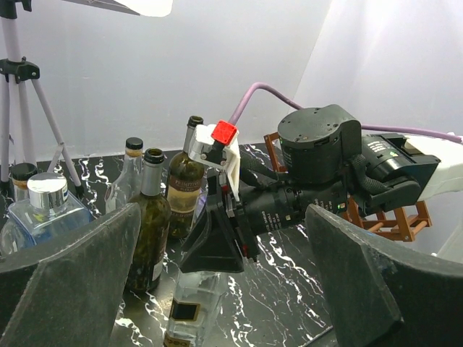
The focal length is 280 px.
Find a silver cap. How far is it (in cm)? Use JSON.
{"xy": [47, 187], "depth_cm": 27.3}
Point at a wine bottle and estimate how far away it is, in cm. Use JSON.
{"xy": [145, 270], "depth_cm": 49.4}
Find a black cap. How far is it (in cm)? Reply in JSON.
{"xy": [23, 171], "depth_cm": 36.3}
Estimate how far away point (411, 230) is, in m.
0.644
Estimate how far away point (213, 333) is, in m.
0.503
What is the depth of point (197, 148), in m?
0.265
